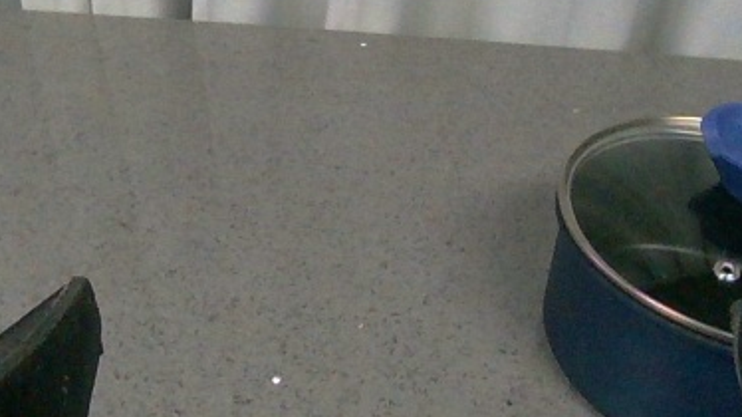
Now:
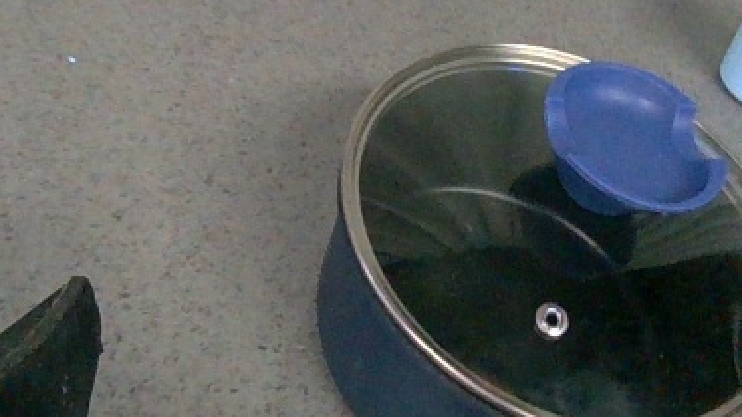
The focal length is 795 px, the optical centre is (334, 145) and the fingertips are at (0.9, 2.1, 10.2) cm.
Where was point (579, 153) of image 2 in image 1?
[729, 150]
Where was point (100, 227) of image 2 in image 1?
[372, 272]
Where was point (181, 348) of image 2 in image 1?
[441, 349]
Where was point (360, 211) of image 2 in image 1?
[573, 215]
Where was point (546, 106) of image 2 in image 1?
[703, 131]
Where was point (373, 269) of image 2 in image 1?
[584, 250]
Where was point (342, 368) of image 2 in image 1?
[568, 355]
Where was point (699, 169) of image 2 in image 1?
out of view
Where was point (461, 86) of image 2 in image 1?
[641, 151]
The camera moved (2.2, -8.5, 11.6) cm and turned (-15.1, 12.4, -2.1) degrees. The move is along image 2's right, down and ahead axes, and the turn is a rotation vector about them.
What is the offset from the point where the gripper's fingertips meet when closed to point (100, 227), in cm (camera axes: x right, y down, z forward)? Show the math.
Same point in image 1: (372, 272)
Lens distortion: small
Corrected for the turn = (372, 272) rotated by (15.1, -12.4, 2.1) degrees = (197, 59)
Parallax in y = 59 - 227 = -168 px
Pixels from centre = 59 - 145 = -86 px
Depth = (focal length * move down - pixels from centre * move ahead) / parallax = (795 * (-8.5) - (-86) * 11.6) / (-168) = (-6757.5 - (-997.6)) / (-168) = -5759.9 / (-168) = 34.3 cm
Right of the camera = (x - centre x) * depth / focal length = (100 - 334) * 34.3 / 795 = -10.1 cm
Down from the camera = (y - centre y) * depth / focal length = (227 - 145) * 34.3 / 795 = 3.5 cm
From the fingertips = (right, down, depth) - fingertips = (-10.1, 3.5, 34.3) - (0.9, 2.1, 10.2) = (-11.0, 1.4, 24.1) cm
Between the fingers? no
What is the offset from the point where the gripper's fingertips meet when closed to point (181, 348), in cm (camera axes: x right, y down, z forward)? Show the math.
Same point in image 1: (441, 349)
Lens distortion: small
Corrected for the turn = (441, 349) rotated by (15.1, -12.4, 2.1) degrees = (263, 135)
Parallax in y = 135 - 348 = -213 px
Pixels from centre = 135 - 145 = -10 px
Depth = (focal length * move down - pixels from centre * move ahead) / parallax = (795 * (-8.5) - (-10) * 11.6) / (-213) = (-6757.5 - (-116)) / (-213) = -6641.5 / (-213) = 31.2 cm
Right of the camera = (x - centre x) * depth / focal length = (181 - 334) * 31.2 / 795 = -6.0 cm
Down from the camera = (y - centre y) * depth / focal length = (348 - 145) * 31.2 / 795 = 8.0 cm
From the fingertips = (right, down, depth) - fingertips = (-6.0, 8.0, 31.2) - (0.9, 2.1, 10.2) = (-6.9, 5.9, 21.0) cm
Between the fingers? no
